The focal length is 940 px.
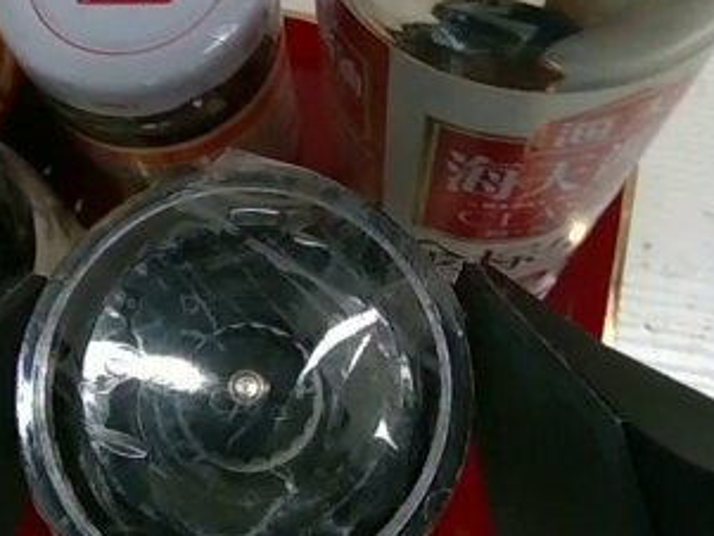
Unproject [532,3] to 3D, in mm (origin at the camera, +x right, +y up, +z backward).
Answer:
(20, 30, -106)

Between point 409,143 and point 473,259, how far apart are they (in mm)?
49

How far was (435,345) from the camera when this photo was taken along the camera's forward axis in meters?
0.124

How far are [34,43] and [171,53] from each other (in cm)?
2.9

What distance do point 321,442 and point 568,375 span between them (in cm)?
3.6

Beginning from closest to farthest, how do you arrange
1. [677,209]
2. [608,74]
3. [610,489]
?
1. [610,489]
2. [608,74]
3. [677,209]

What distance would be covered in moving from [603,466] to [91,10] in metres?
0.143

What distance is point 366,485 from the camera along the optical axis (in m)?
0.120

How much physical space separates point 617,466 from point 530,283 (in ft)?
0.450

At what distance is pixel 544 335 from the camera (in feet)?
0.365

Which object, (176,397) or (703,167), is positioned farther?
(703,167)

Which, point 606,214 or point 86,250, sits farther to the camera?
point 606,214

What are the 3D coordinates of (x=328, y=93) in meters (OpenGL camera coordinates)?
(-0.005, 0.031, -0.165)

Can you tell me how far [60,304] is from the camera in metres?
0.122

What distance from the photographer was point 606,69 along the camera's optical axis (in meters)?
0.114

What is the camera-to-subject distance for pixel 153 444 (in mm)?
119

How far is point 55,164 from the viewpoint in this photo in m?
0.261

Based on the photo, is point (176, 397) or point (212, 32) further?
point (212, 32)

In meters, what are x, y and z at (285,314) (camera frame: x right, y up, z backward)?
(-0.009, -0.006, -0.123)

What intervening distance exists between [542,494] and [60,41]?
132 mm

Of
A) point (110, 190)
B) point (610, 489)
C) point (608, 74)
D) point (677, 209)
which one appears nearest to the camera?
point (610, 489)

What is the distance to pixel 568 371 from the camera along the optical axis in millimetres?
100

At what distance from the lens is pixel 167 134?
20.0cm
